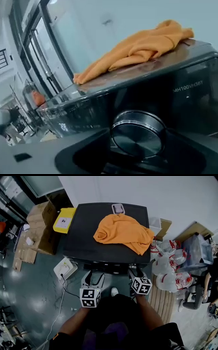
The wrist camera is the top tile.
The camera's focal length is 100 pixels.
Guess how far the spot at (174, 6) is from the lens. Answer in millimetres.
472
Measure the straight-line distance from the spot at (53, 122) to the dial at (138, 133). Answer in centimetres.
24.6
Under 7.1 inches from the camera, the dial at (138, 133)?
yes
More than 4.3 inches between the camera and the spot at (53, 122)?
yes
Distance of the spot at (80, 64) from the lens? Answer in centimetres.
173.6
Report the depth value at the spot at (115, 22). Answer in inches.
30.6
